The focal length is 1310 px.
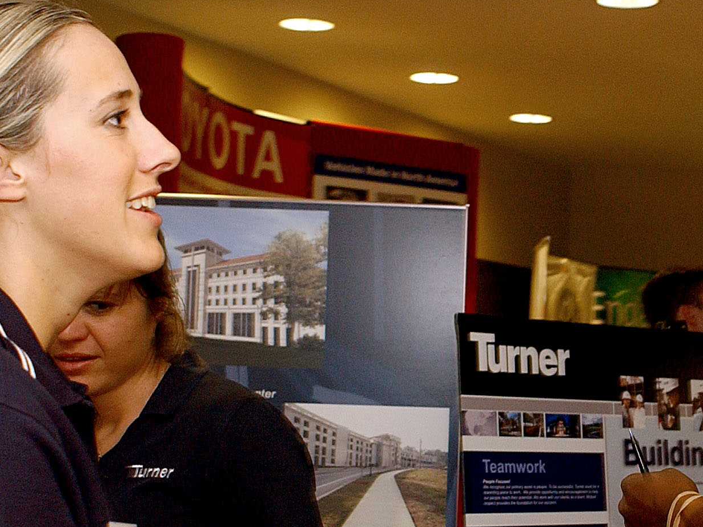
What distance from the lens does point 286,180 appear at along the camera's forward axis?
6.13 meters

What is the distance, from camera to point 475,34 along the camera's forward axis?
670 cm

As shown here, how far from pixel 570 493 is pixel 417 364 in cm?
69

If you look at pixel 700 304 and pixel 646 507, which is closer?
pixel 646 507

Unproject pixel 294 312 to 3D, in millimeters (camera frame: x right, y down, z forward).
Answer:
(-139, 123, 3330)

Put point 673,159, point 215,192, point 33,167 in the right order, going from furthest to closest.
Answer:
point 673,159, point 215,192, point 33,167

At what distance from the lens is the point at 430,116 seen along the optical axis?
9086 millimetres

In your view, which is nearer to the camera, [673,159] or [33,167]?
[33,167]

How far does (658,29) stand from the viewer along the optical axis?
6399 mm

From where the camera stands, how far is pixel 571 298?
4827mm

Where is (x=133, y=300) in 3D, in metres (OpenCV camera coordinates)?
(-0.40, 0.07, 2.52)

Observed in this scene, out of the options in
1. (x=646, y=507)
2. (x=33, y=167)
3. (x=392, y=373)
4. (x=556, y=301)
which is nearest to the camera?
(x=33, y=167)

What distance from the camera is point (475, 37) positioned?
22.2 ft

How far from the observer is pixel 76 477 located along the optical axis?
52.5 inches

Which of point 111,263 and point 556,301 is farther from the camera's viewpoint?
point 556,301

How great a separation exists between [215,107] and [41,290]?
4147 millimetres

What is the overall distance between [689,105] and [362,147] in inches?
105

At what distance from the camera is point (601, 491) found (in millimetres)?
2724

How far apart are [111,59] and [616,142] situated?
8424mm

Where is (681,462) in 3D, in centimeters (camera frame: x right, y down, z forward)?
(73, 44, 283)

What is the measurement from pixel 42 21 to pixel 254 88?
6056 millimetres

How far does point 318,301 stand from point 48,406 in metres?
2.02

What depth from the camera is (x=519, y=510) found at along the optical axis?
2630mm
